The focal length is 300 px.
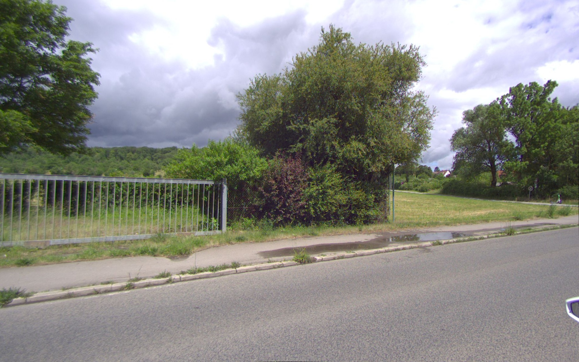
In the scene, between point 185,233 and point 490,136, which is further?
point 490,136

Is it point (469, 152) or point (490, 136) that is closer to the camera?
point (490, 136)

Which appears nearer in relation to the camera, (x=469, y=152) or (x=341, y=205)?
(x=341, y=205)

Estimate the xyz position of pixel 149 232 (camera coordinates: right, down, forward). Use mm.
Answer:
(-4056, 1349, 8464)

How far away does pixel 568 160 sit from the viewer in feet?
116

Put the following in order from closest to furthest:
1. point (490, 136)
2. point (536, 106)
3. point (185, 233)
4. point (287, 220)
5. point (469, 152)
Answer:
point (185, 233) < point (287, 220) < point (536, 106) < point (490, 136) < point (469, 152)

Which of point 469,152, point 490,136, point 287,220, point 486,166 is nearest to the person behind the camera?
point 287,220

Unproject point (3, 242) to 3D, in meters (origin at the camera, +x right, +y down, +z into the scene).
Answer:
(-6.81, 1.36, 7.01)

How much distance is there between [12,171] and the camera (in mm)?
7030

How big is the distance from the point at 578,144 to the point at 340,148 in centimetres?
4022

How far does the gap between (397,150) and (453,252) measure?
558 centimetres

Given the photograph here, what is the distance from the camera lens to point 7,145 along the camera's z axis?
38.3 feet

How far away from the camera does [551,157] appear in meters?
42.8

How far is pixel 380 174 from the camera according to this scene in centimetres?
1313

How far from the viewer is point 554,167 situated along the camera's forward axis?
37139 mm

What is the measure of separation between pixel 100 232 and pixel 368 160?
9.64 m

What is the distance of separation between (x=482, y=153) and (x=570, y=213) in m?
34.7

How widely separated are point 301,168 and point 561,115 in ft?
155

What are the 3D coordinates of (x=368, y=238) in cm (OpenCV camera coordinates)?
(236, 163, 909)

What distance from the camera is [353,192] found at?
38.1 ft

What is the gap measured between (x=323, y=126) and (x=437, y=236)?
5539 mm

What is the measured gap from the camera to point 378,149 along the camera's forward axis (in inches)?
456

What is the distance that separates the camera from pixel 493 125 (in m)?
43.8
